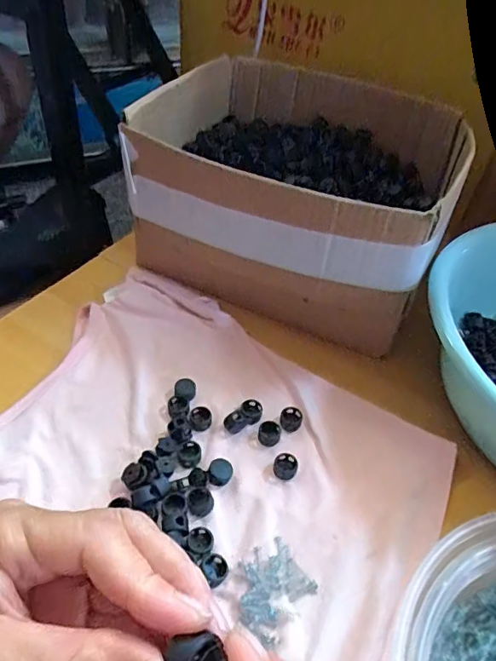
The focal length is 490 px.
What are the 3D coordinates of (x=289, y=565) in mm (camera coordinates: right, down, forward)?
(26, 148, 308)

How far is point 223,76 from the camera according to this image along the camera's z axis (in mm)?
525

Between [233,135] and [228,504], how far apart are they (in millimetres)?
390

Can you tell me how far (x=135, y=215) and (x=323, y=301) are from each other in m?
0.187

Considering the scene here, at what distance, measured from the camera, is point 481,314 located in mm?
461

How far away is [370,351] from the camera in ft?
1.441

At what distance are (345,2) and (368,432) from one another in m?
0.458

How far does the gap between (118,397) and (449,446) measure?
25.5 cm

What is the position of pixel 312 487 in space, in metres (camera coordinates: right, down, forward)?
(0.046, 0.111, 0.347)

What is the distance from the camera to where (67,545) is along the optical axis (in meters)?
0.163

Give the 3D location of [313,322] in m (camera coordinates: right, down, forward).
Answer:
(0.058, -0.007, 0.437)

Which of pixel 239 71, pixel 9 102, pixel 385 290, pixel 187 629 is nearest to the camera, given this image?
pixel 187 629

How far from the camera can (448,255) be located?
0.407 metres

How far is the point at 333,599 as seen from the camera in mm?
298

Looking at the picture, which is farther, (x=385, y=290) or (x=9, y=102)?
(x=9, y=102)

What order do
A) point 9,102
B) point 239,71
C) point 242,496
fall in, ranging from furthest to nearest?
point 9,102
point 239,71
point 242,496

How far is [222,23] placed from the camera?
0.604m

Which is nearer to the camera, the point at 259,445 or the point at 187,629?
the point at 187,629

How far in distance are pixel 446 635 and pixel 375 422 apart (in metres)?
0.146

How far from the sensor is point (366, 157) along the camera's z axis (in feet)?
1.696

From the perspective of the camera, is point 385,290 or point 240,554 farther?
point 385,290

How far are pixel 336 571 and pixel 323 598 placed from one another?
0.060 ft

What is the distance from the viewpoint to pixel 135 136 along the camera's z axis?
39.6 cm
